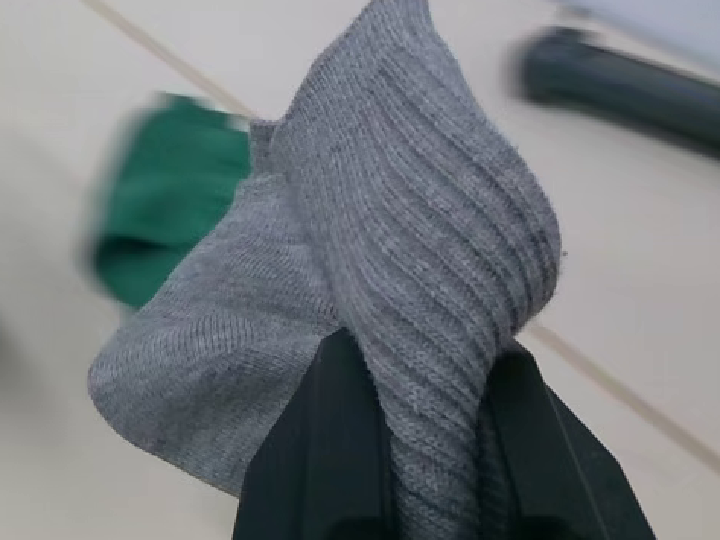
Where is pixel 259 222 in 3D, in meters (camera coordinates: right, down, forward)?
(-0.018, -0.009, 0.110)

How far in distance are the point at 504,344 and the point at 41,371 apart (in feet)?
0.682

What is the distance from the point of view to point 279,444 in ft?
0.212

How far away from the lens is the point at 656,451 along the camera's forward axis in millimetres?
236

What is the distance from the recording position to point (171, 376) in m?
0.099

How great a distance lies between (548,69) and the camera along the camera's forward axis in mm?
438

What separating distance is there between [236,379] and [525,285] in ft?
0.166

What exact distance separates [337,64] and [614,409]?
212mm

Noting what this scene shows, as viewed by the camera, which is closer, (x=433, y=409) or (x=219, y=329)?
(x=433, y=409)

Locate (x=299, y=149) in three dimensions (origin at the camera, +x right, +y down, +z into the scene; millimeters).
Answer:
(-10, -20, 99)

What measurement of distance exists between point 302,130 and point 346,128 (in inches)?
0.52

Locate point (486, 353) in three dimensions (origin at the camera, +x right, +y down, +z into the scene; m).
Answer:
(0.015, 0.010, 0.069)

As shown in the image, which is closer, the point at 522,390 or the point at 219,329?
the point at 522,390

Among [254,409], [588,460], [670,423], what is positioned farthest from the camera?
[670,423]

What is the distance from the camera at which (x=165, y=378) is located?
0.099 m

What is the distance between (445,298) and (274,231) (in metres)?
0.046

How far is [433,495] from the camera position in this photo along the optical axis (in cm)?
6.3

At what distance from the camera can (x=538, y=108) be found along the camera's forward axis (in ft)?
1.389

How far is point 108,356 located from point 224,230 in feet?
0.102

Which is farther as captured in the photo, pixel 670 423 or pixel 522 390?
pixel 670 423

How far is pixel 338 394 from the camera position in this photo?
67 millimetres

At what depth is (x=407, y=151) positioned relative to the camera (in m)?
0.076

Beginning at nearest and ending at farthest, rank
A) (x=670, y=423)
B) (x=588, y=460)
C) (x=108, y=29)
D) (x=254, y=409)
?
(x=588, y=460) → (x=254, y=409) → (x=670, y=423) → (x=108, y=29)
